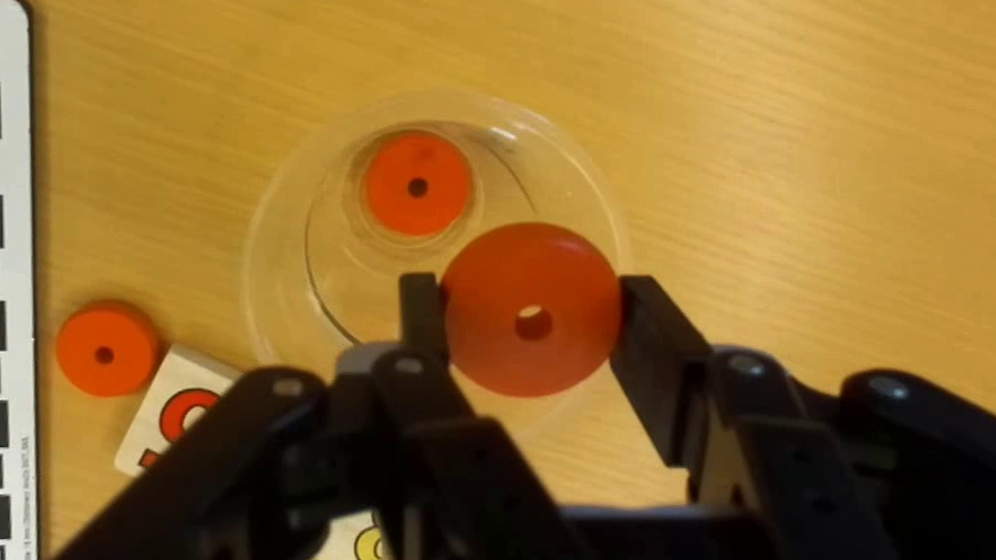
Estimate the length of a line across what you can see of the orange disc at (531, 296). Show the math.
True size ≈ 3.5 cm
Endpoints: (524, 224), (541, 395)
Size in the image = √((541 − 524)² + (395 − 224)²) = 172 px
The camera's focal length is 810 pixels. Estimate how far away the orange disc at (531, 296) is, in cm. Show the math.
Depth = focal length × true size / size in the image = 810 × 3.5 / 172 = 16.5 cm
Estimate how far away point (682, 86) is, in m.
0.294
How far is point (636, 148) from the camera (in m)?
0.299
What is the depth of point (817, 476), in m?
0.093
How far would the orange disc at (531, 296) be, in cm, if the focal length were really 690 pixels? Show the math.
Depth = focal length × true size / size in the image = 690 × 3.5 / 172 = 14.0 cm
